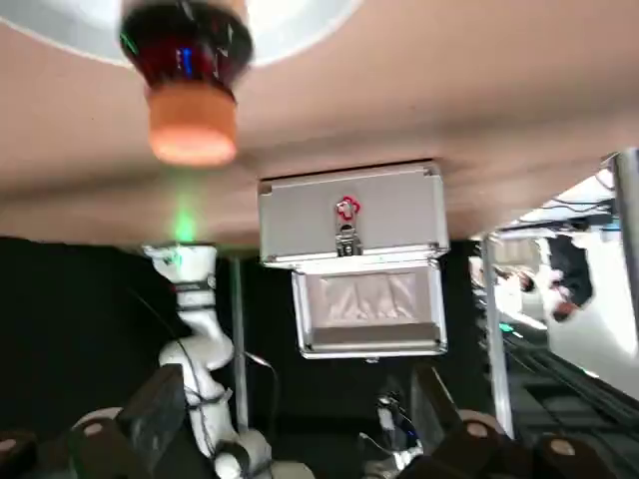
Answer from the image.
What is the distance between the camera and the point at (67, 312)?
97.3 centimeters
Guess how far the point at (52, 47) is from the lens.
23.1 centimeters
how far between the point at (419, 15) and the point at (160, 201)
51.5 centimeters
